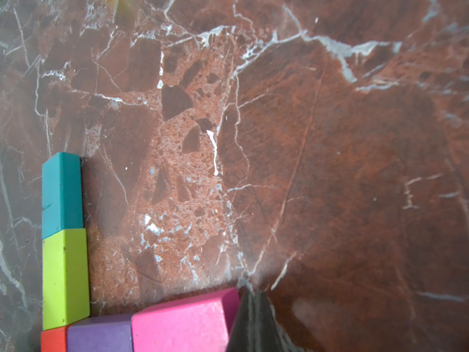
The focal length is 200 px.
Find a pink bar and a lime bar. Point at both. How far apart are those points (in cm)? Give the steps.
Pink bar: pixel (181, 330), depth ≈ 9.8 cm
Lime bar: pixel (66, 284), depth ≈ 14.0 cm
Offset in the image plane ≈ 9.4 cm
Depth offset = 14.0 − 9.8 = 4.2 cm
Straight-line distance = √(offset in the image plane² + depth offset²) = √(9.4² + 4.2²) = 10.3 cm
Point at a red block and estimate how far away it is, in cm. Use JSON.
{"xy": [54, 337], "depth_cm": 13.6}
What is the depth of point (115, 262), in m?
0.143
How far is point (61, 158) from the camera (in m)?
0.164
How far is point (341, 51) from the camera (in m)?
0.097
